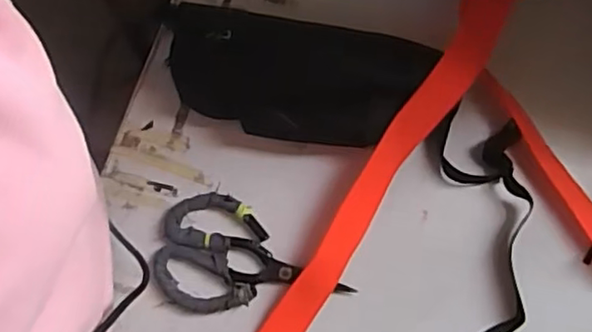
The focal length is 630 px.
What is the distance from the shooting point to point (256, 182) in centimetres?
61.7

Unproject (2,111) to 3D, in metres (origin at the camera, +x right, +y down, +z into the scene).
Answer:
(-0.109, -0.021, 0.235)

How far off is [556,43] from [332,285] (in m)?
0.343

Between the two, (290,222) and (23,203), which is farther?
(290,222)

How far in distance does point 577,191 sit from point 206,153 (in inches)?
14.24

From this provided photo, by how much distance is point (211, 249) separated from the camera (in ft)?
1.961

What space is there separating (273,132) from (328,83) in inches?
2.96

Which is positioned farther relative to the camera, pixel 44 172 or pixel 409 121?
pixel 409 121

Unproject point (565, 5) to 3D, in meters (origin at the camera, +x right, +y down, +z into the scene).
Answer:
(0.280, -0.167, 0.636)

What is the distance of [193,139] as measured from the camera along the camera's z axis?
2.043 ft

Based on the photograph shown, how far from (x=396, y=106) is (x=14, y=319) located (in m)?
0.375

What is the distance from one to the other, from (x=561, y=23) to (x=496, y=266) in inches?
10.26

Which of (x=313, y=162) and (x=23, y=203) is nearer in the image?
(x=23, y=203)

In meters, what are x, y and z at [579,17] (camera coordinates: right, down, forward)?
(0.294, -0.154, 0.634)

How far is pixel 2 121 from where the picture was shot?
9.29 inches

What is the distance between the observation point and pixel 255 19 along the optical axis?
589 mm

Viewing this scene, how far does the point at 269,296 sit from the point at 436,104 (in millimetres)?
237

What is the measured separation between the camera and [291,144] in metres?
0.617

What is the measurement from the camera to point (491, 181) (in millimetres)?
617

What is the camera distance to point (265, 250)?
0.600 meters

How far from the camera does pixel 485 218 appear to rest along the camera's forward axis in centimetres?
61.7
